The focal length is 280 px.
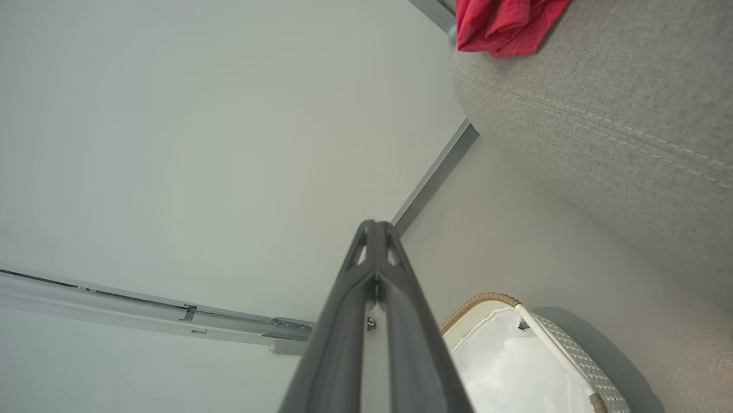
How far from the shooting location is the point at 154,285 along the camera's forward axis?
2.658ft

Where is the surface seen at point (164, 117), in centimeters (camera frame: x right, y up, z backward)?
(-40.9, 22.3, -55.7)

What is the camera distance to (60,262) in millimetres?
696

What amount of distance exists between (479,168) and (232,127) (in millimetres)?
597

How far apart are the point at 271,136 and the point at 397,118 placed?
0.293 metres

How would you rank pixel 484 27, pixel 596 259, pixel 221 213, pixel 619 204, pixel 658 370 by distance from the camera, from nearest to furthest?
pixel 619 204, pixel 484 27, pixel 658 370, pixel 596 259, pixel 221 213

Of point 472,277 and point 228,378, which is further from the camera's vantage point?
point 228,378

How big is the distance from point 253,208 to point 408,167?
16.50 inches

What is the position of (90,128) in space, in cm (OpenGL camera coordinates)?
(-54.9, 19.6, -53.4)

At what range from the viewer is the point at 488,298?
0.412 meters

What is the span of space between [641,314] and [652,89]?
1.238 ft

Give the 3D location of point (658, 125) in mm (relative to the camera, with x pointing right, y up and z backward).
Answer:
(155, 54, -140)

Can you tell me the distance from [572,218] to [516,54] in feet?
1.258

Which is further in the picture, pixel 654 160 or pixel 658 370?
pixel 658 370

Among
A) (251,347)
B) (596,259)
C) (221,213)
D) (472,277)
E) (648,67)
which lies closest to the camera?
(648,67)

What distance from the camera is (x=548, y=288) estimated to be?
1.606 ft

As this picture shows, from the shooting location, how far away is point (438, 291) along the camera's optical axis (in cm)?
71.1

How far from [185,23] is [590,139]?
0.632 meters

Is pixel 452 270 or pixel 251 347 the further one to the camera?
pixel 251 347

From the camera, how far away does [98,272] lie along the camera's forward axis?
736 millimetres

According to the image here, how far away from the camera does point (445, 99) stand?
2.155 ft

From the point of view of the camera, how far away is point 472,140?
77.1 cm

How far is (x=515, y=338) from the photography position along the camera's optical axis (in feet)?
1.459
